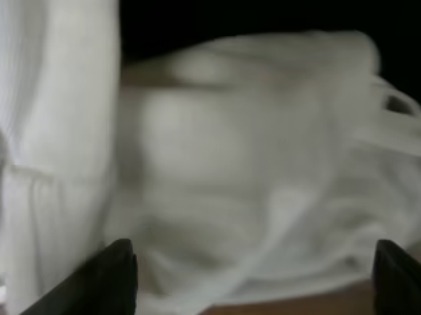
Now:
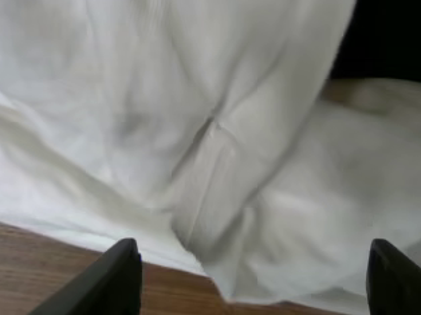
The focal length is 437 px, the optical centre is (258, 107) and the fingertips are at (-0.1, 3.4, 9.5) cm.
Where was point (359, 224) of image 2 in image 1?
[246, 214]
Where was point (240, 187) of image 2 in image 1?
[74, 223]
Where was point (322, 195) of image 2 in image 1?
[188, 198]
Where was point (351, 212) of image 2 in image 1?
[231, 205]
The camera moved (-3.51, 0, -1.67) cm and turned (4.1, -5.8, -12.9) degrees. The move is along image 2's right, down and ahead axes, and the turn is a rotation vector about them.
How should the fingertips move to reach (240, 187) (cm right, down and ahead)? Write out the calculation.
Same point in image 1: (74, 223)
Lens distortion: small
Corrected for the turn = (74, 223) rotated by (-4.1, 5.8, 12.9) degrees = (97, 213)
Parallax in x = 97 − 240 = -143 px
Pixels from centre = 97 − 258 = -161 px
Depth = (focal length × move right − pixels from centre × move ahead) / parallax = (437 × (-3.51) − (-161) × (-1.67)) / (-143) = (-1533.87 − 268.87) / (-143) = -1802.74 / (-143) = 12.6 cm
Right of the camera = (x − centre x) × depth / focal length = (240 − 258) × 12.6 / 437 = -0.5 cm
Down from the camera = (y − centre y) × depth / focal length = (187 − 107) × 12.6 / 437 = 2.3 cm
Offset = (right, down, depth) − fingertips = (-0.5, 2.3, 12.6) − (-0.1, 3.4, 9.5) = (-0.4, -1.1, 3.1) cm
Between the fingers? no
